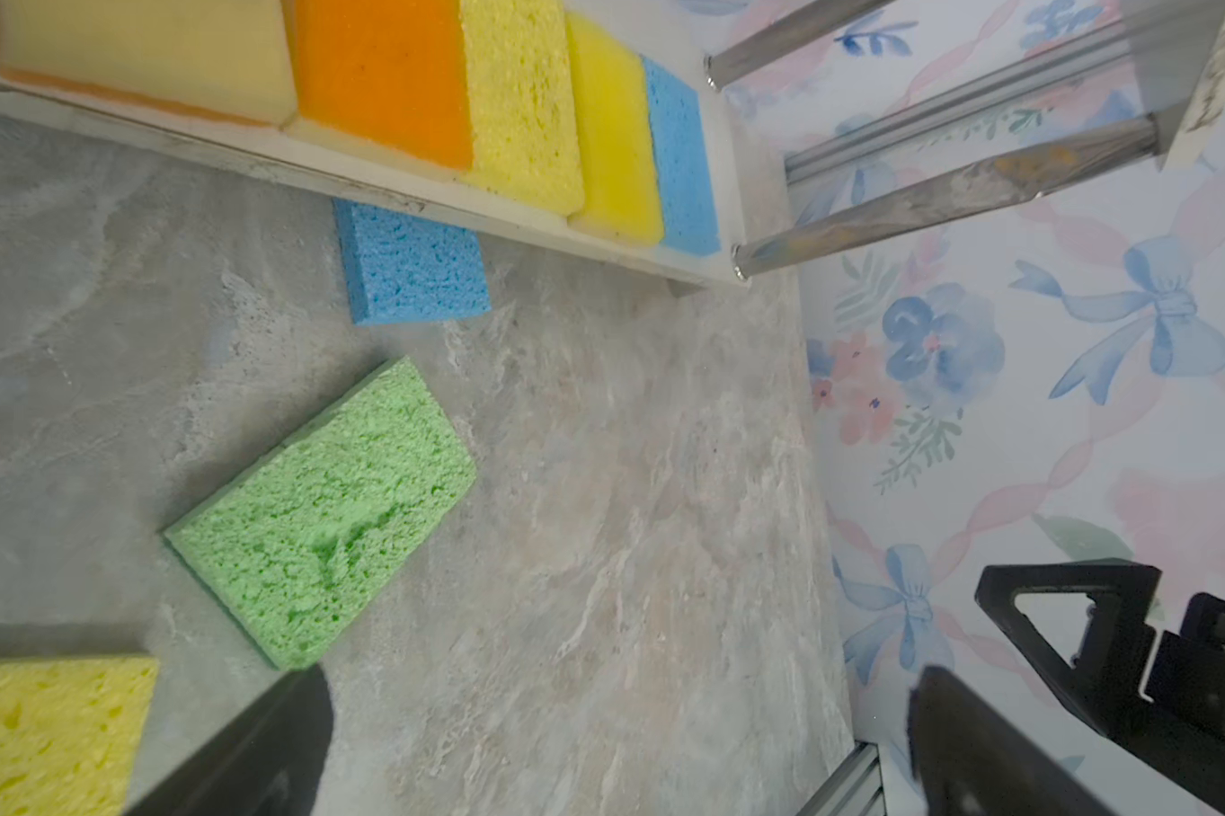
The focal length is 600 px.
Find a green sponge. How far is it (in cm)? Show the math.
Pixel: (324, 512)
Opposite edges: (283, 445), (388, 582)
Apparent size = √((388 - 283)² + (582 - 445)²) = 173 px
Actual size ≈ 7.1 cm
Depth = focal length × actual size / apparent size = 600 × 7.1 / 173 = 24.6 cm
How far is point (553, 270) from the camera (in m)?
0.418
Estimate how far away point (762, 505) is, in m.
0.613
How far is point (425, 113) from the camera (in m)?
0.244
